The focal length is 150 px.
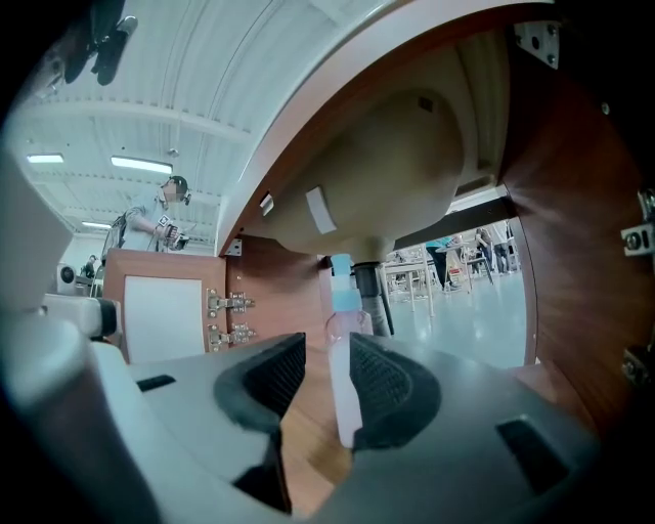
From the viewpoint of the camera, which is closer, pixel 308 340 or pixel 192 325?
pixel 192 325

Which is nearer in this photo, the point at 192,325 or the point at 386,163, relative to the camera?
the point at 386,163

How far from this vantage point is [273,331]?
1.233 ft

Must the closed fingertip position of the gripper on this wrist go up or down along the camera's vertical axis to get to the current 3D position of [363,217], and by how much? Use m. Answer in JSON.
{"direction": "up", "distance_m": 0.107}

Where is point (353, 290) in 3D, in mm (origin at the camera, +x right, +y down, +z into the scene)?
(25, 27, 135)

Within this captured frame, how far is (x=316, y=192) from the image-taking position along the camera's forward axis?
0.605ft

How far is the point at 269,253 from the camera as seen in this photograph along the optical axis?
423mm

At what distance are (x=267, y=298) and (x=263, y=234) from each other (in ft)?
0.564

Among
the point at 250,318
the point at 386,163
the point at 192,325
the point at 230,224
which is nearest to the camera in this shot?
the point at 386,163

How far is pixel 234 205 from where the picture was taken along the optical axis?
0.197 meters

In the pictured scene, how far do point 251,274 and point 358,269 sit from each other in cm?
27.7

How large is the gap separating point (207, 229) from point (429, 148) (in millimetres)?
5408

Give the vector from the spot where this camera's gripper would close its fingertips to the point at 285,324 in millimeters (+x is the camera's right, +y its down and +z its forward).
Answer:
(-106, 127, 295)

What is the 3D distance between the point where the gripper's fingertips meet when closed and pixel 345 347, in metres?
0.034

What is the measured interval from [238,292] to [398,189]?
37.8 centimetres

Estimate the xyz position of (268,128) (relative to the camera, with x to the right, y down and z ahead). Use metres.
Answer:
(-0.060, -0.138, 0.128)

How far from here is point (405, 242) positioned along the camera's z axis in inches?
13.68

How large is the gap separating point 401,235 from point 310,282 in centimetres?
33.2

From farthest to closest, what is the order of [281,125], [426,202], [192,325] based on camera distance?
[192,325] → [426,202] → [281,125]

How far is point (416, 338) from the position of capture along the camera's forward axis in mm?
634

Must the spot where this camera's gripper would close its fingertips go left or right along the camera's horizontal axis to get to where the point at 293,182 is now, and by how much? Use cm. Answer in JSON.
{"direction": "left", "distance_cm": 3.8}

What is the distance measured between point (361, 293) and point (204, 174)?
139.54 inches

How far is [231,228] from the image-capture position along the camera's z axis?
195 mm

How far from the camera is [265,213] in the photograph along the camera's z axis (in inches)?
5.85

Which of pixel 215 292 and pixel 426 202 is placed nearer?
pixel 426 202

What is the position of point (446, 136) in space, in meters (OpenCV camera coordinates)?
(0.119, -0.121, 0.104)

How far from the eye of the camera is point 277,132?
0.341 feet
